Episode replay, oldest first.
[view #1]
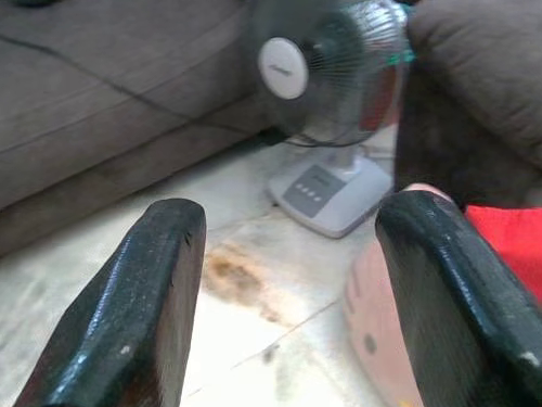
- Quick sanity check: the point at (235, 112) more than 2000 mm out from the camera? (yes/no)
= no
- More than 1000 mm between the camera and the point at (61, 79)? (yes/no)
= no
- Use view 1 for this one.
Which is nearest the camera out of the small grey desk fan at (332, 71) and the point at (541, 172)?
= point at (541, 172)
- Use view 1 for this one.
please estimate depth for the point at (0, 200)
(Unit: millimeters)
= 775
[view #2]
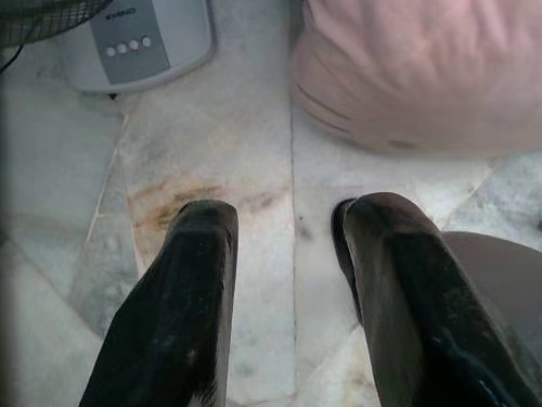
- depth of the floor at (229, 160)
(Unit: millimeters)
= 655
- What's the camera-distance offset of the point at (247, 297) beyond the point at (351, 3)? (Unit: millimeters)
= 341
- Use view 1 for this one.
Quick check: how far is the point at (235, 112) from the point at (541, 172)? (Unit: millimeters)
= 639
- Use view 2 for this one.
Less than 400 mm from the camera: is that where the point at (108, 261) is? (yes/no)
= no
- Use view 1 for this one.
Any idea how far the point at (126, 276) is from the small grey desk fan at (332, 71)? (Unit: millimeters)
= 685
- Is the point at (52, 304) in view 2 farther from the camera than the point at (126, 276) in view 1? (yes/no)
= yes
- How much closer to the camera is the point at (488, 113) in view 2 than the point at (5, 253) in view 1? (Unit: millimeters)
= 506
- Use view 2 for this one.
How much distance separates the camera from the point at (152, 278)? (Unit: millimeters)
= 65
